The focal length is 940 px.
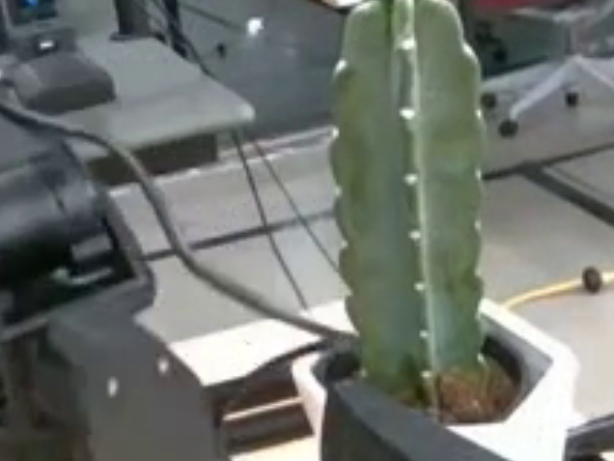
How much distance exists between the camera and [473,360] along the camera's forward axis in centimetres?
53.1

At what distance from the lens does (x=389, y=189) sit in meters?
0.463

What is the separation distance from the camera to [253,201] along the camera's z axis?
3377 millimetres

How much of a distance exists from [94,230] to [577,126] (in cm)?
345.3

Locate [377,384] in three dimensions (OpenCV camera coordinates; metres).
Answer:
(0.036, 0.084, 0.533)

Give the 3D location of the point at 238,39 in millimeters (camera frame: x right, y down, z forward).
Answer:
(-274, -738, 3681)

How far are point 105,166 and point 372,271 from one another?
144mm

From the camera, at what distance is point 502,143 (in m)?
3.585

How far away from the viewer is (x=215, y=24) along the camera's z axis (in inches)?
143.33

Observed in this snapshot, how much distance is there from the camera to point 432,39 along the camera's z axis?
17.21 inches

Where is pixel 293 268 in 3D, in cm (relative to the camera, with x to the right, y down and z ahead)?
(-5.1, 11.3, 287.3)

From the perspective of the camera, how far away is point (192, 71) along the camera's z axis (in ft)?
3.902

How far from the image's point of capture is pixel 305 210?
3.249 metres

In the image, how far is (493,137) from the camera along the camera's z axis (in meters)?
3.609
